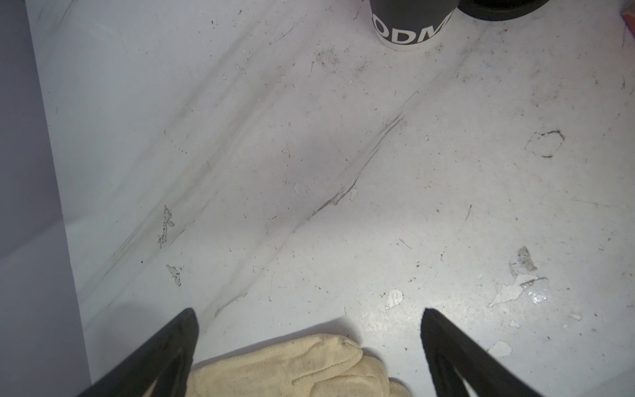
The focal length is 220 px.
Checking the black cup near (410, 24) against the glove near (292, 367), the one with less depth is the black cup.
Checking point (228, 109) against point (440, 208), the one with less depth is point (440, 208).
Measured in 3D, the distance from the black cup near (410, 24) to the glove near (292, 367) is 28.9 centimeters.
The segment joining point (228, 109) and point (352, 178) has a length of 15.3 centimeters.
Measured from the camera, point (352, 178) is 20.9 centimeters away.
